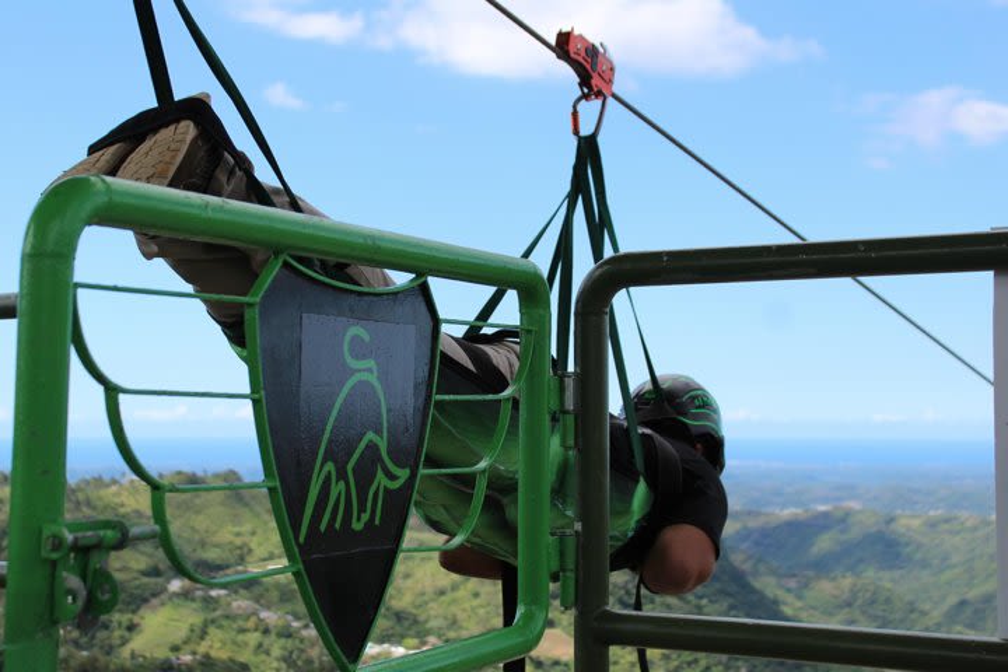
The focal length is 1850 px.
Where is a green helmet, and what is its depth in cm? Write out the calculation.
Pixel: (683, 412)
Endpoints: (641, 384), (723, 443)
Size in pixels = sqrt((723 - 641)^2 + (443 - 384)^2) = 101 px
Actual size: about 27.0 cm
Depth = focal length * actual size / size in pixels = 1850 * 27.0 / 101 = 494.6 cm
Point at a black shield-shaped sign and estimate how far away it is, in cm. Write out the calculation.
Pixel: (346, 434)
Endpoints: (343, 289), (349, 664)
Size in pixels = sqrt((349 - 343)^2 + (664 - 289)^2) = 375 px
Actual size: about 66.2 cm
Depth = focal length * actual size / size in pixels = 1850 * 66.2 / 375 = 326.6 cm
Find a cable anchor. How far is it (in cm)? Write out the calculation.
Pixel: (587, 73)
Endpoints: (571, 28), (597, 133)
Size in pixels = sqrt((597 - 571)^2 + (133 - 28)^2) = 108 px
Actual size: about 26.6 cm
Depth = focal length * actual size / size in pixels = 1850 * 26.6 / 108 = 455.6 cm
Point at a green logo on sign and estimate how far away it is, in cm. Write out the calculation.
Pixel: (366, 441)
Endpoints: (338, 528), (368, 335)
Size in pixels = sqrt((368 - 338)^2 + (528 - 335)^2) = 195 px
Actual size: about 35.0 cm
Depth = focal length * actual size / size in pixels = 1850 * 35.0 / 195 = 332.1 cm
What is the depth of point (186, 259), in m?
3.83
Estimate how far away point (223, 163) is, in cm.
381.1
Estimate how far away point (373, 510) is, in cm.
333.8
